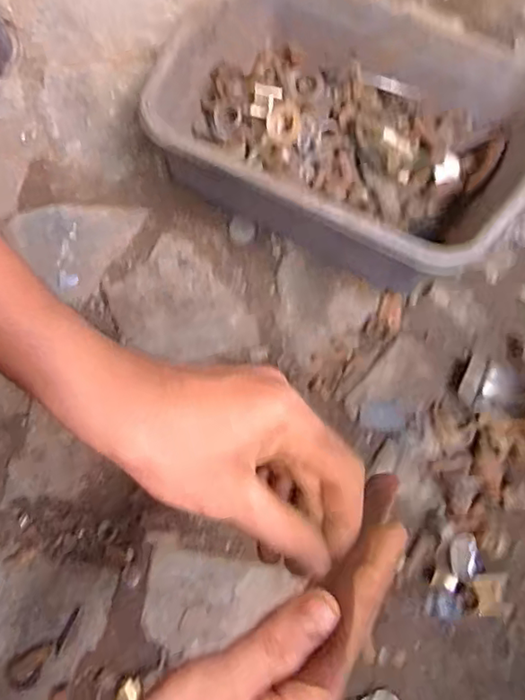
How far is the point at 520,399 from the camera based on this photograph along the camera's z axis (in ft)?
1.913

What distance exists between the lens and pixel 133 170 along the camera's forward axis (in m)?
0.596

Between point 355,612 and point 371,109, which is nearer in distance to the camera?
point 355,612

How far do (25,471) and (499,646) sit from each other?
435mm

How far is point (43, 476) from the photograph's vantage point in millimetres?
525

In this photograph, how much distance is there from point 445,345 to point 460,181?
0.542 feet

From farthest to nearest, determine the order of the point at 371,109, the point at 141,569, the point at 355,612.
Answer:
1. the point at 371,109
2. the point at 141,569
3. the point at 355,612

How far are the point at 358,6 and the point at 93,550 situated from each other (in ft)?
1.905

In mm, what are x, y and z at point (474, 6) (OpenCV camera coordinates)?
(259, -433, 719)

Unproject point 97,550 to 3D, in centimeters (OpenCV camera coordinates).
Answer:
(-14.8, 17.1, 51.1)

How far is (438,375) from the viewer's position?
0.583 metres

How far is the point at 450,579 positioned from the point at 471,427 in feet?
0.436

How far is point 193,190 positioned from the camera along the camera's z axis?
59.3 cm

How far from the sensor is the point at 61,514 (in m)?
0.517

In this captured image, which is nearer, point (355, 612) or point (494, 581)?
point (355, 612)

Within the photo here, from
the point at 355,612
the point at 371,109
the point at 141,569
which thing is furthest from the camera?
the point at 371,109

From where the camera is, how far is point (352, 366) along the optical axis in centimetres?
57.4

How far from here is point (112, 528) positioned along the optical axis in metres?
0.519

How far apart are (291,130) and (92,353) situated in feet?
1.349

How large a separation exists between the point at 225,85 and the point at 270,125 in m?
0.064

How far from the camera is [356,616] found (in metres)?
0.239

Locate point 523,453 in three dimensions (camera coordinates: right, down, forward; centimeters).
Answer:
(23.2, 8.9, 56.7)
